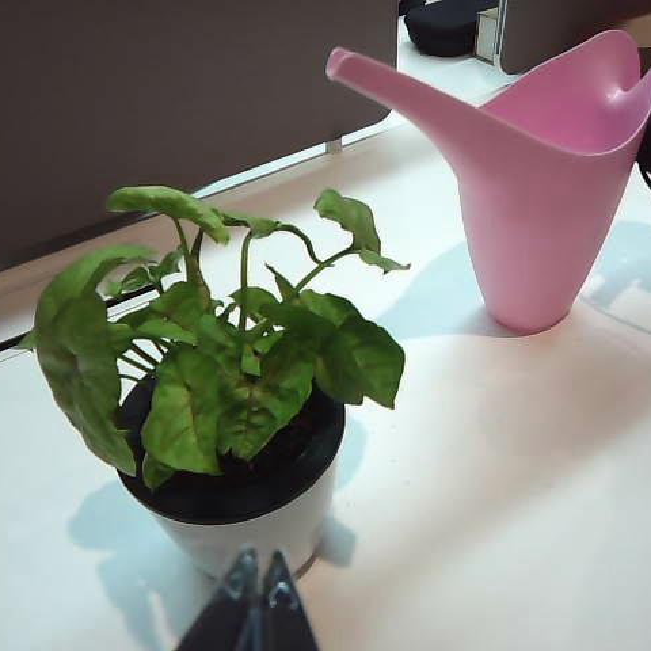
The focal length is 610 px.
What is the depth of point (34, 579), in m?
0.423
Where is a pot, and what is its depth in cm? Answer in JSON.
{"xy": [238, 521], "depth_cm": 30.8}
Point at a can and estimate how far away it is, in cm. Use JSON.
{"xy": [543, 202], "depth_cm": 42.6}
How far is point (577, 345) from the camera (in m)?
0.557
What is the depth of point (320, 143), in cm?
83.1
